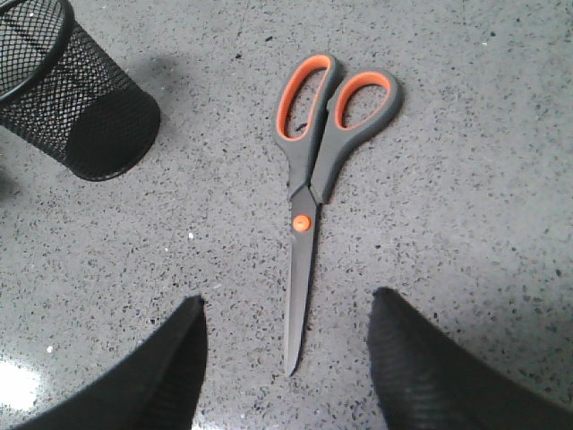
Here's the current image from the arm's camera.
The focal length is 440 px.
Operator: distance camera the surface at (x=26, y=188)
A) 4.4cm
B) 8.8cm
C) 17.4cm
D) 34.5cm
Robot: D
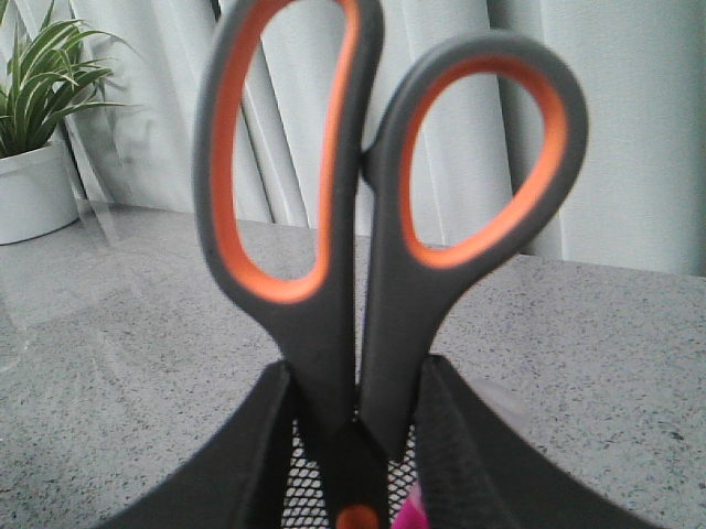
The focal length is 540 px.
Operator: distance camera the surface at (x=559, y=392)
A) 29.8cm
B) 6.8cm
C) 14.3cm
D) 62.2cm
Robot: A
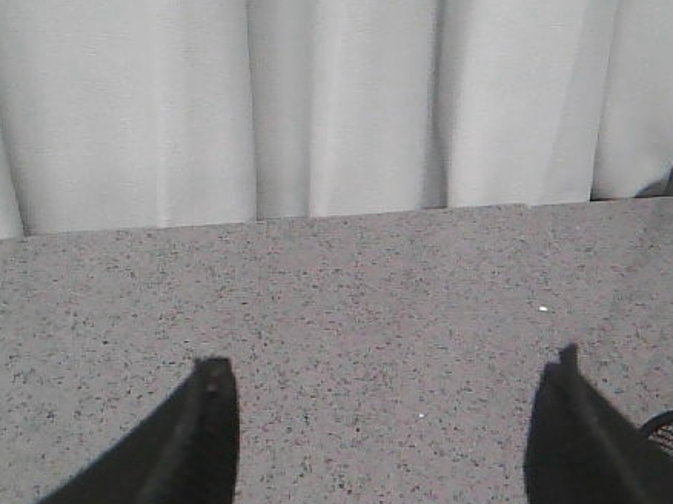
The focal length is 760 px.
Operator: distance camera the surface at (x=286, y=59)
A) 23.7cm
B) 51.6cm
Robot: B
